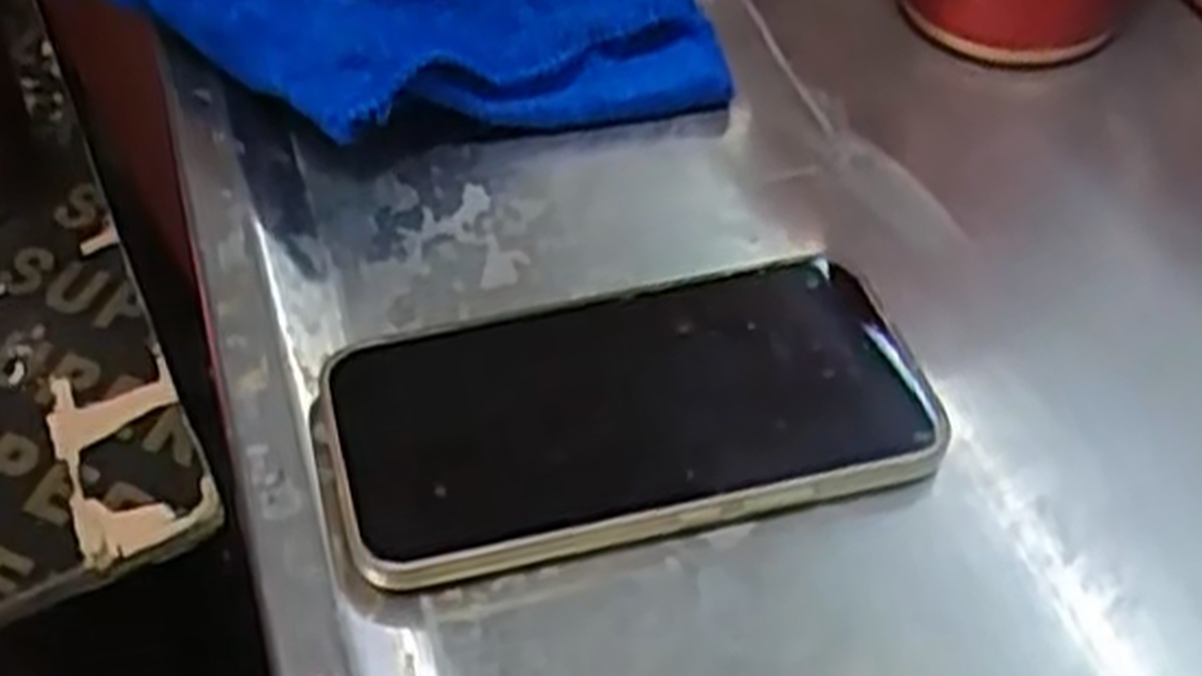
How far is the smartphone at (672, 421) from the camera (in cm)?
37.8
